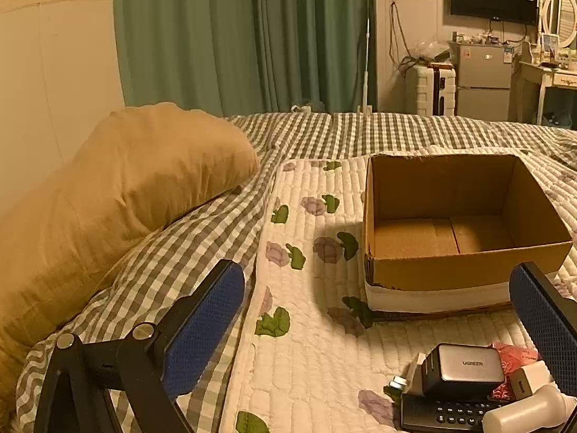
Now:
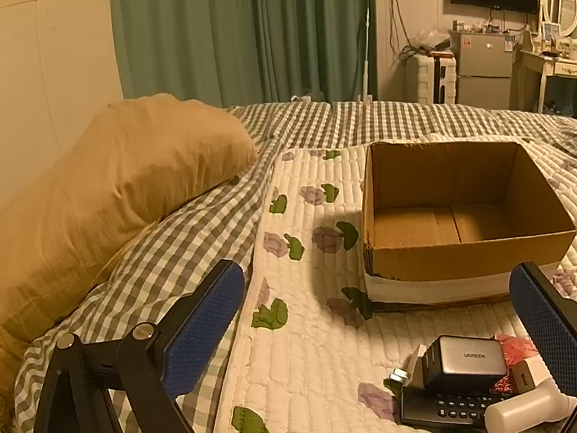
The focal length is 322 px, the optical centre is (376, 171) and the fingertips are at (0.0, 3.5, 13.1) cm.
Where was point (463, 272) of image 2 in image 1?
[462, 282]
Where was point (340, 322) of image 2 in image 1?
[340, 330]
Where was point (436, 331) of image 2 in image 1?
[435, 339]
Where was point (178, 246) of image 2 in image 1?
[182, 254]
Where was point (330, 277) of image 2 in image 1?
[331, 286]
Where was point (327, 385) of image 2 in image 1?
[329, 391]
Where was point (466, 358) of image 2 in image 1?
[464, 365]
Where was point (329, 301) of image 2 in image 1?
[330, 310]
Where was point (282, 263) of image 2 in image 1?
[284, 272]
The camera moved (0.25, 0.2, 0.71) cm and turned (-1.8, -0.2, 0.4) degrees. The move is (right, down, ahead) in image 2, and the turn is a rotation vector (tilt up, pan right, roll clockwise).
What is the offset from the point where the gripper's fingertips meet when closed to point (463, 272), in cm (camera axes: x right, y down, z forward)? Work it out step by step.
Same point in image 1: (462, 282)
Lens distortion: small
With the camera's turn undone = (462, 282) rotated by (1.8, 0.2, -0.4) degrees = (463, 270)
Disparity in y = 270 − 272 = -2 px, too small to triangulate
Depth by eye ≈ 28.9 cm
Right of the camera ≈ 8.3 cm
Down from the camera ≈ 9.7 cm
From the fingertips = (right, down, depth) − fingertips = (8.3, 9.7, 28.9) − (0.0, 3.5, 13.1) = (8.3, 6.2, 15.8) cm
Between the fingers? no
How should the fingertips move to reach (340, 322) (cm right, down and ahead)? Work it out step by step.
Same point in image 1: (340, 330)
Lens distortion: too large to triangulate
Depth by eye ≈ 29.4 cm
Right of the camera ≈ -3.6 cm
Down from the camera ≈ 15.0 cm
From the fingertips = (right, down, depth) − fingertips = (-3.6, 15.0, 29.4) − (0.0, 3.5, 13.1) = (-3.6, 11.5, 16.3) cm
Between the fingers? no
